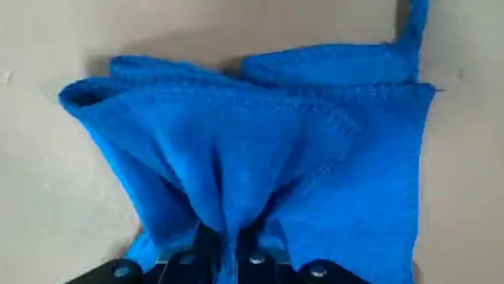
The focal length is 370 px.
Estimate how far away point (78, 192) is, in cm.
15.5
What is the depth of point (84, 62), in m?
0.136
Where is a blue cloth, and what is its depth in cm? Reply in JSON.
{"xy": [304, 140], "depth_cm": 13.0}
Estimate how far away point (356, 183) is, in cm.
14.3
